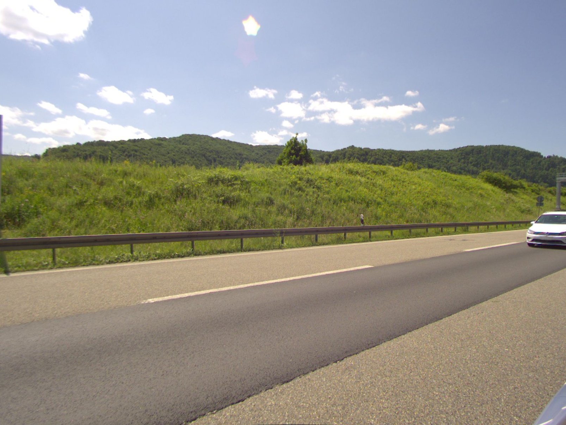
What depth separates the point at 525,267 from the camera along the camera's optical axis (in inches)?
360

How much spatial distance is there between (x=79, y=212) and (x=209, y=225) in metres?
4.91

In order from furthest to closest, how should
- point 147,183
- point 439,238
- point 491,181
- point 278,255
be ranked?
1. point 491,181
2. point 439,238
3. point 147,183
4. point 278,255

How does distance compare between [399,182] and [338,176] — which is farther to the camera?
[399,182]

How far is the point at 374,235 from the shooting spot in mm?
18970

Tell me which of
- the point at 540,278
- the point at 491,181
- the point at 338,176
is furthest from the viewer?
the point at 491,181

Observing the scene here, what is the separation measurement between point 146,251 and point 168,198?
564 centimetres

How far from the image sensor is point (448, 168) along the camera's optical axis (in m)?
49.1

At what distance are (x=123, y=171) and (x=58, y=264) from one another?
28.6 ft

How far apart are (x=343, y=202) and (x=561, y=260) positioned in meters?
14.1

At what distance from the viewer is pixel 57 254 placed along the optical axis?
10197 millimetres

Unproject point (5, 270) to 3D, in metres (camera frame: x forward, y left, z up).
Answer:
(8.69, 6.68, -1.34)

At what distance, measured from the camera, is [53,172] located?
1501 centimetres

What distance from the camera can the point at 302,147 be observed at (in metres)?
42.5

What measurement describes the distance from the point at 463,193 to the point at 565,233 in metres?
28.8

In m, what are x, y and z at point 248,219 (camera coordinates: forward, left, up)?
(17.62, 1.70, -0.35)

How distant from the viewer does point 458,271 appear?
8450mm

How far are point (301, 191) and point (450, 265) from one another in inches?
547

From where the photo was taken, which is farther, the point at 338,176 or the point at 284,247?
the point at 338,176

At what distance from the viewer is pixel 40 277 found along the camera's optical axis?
796 cm

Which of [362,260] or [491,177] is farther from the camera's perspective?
[491,177]

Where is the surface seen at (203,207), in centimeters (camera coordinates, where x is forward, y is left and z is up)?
(1680, 377, 21)

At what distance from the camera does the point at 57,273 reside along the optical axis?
8.48 meters
